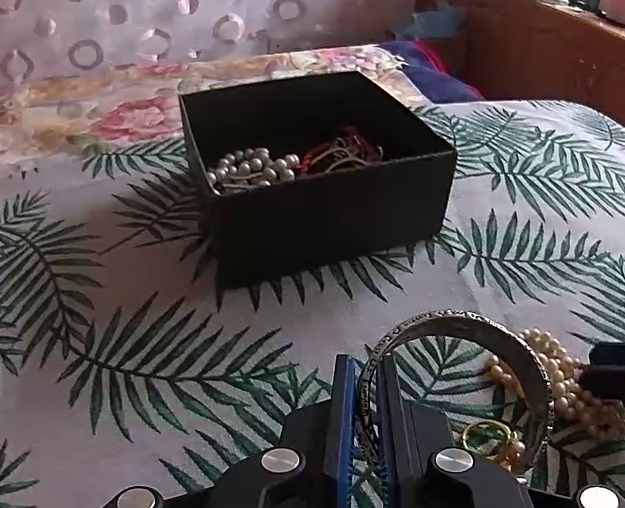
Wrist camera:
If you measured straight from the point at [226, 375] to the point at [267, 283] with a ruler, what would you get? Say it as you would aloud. six centimetres
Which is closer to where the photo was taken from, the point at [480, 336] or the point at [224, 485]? the point at [224, 485]
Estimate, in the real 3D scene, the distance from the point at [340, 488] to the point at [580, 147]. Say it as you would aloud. forty centimetres
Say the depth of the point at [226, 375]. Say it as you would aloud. nineteen centimetres
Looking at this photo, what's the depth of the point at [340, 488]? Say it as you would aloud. eight centimetres
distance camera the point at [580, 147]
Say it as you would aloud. thirty-seven centimetres
